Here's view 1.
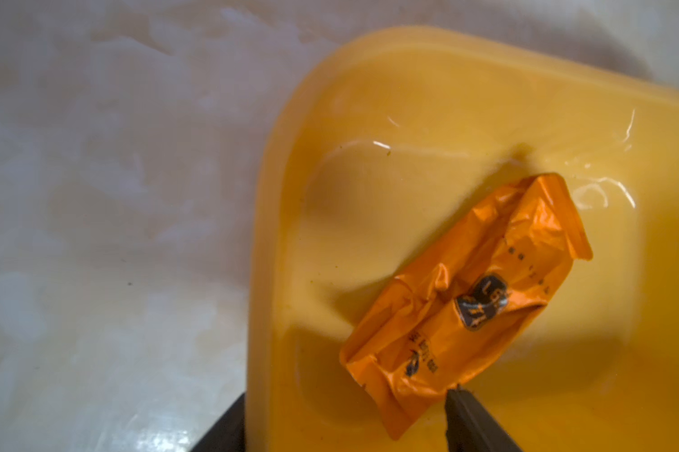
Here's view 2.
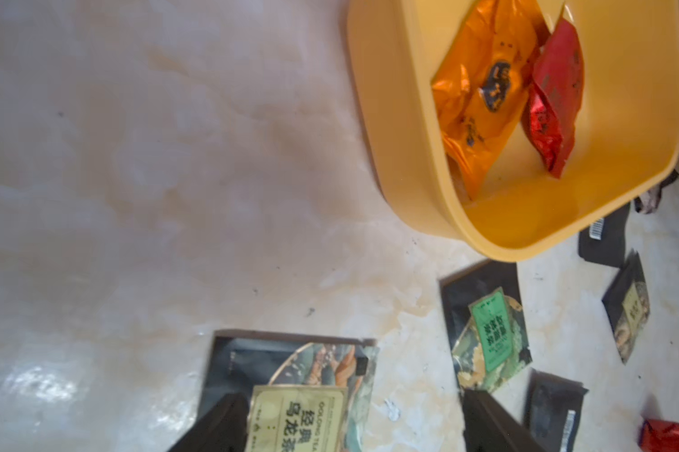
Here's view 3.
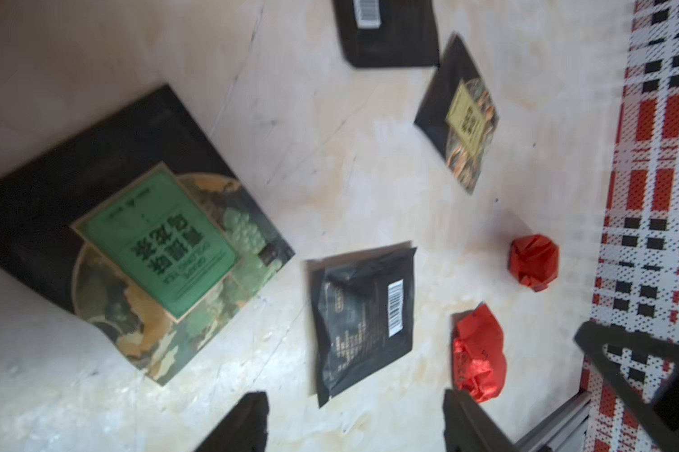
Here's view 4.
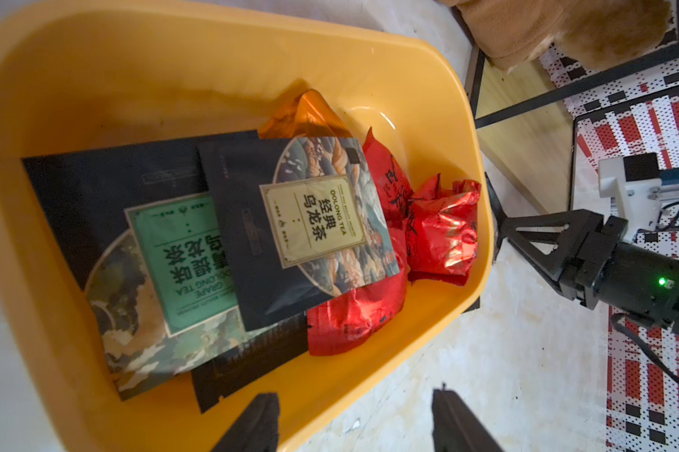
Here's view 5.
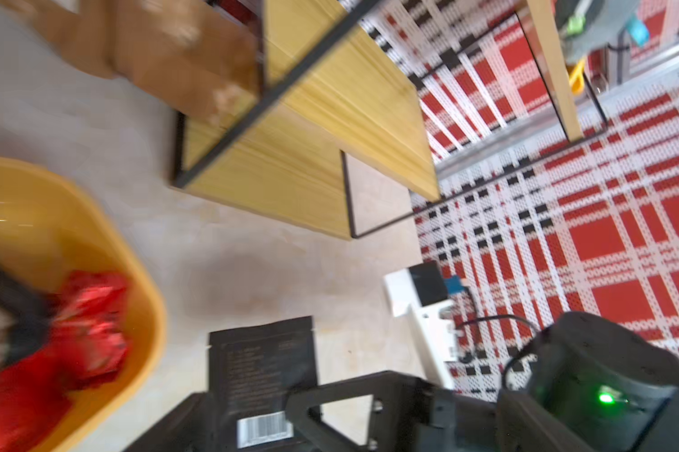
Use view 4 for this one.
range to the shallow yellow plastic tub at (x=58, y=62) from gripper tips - 145 millimeters
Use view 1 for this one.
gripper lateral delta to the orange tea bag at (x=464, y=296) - right by 50 millimeters
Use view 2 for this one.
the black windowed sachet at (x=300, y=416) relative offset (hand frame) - left by 29 millimeters, down by 66 millimeters and forward by 42 millimeters
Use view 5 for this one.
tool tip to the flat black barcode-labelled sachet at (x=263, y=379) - 142 millimeters
